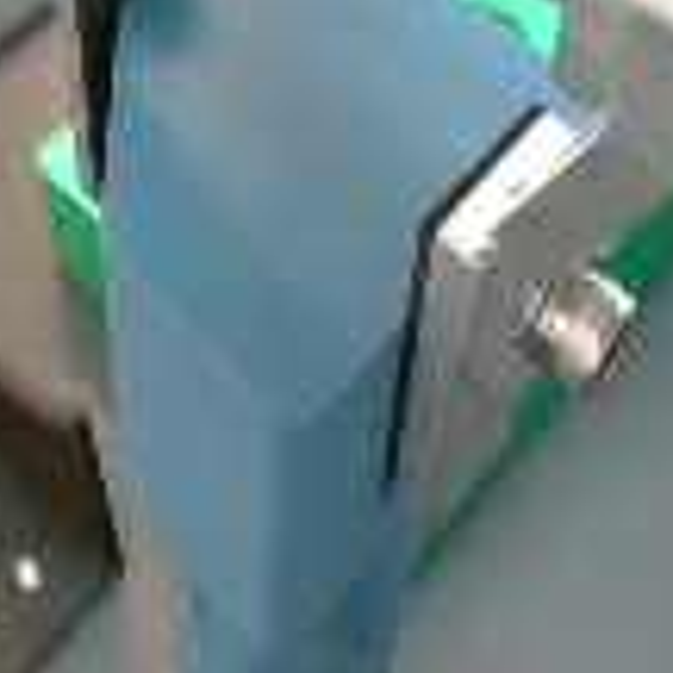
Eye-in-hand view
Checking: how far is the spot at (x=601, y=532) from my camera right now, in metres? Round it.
roughly 0.40 m

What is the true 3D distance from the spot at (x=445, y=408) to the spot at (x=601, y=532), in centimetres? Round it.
roughly 30 cm

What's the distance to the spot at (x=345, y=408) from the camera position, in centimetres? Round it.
roughly 12 cm

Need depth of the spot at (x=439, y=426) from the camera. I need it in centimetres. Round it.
roughly 12 cm

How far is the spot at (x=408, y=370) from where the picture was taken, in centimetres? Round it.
roughly 13 cm

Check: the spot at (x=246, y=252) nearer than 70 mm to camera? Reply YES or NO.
NO

